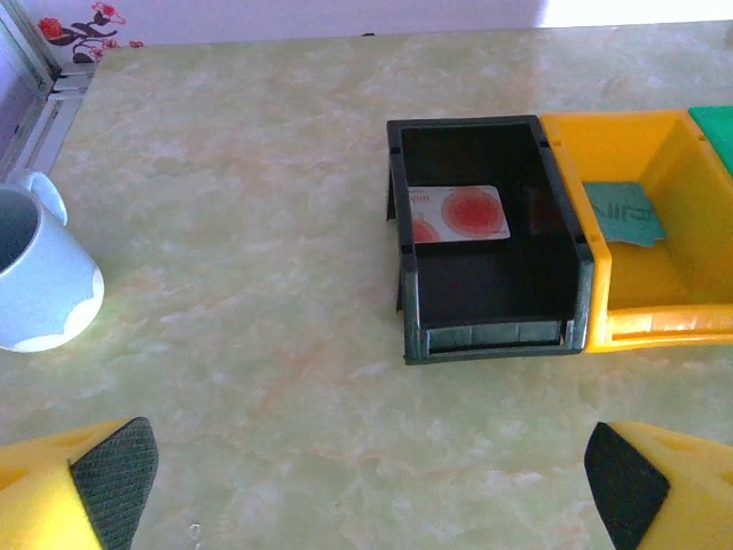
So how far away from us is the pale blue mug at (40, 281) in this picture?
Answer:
28.5 cm
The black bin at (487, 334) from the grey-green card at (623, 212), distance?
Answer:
18.7 cm
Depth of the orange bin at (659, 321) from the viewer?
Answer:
29.6 cm
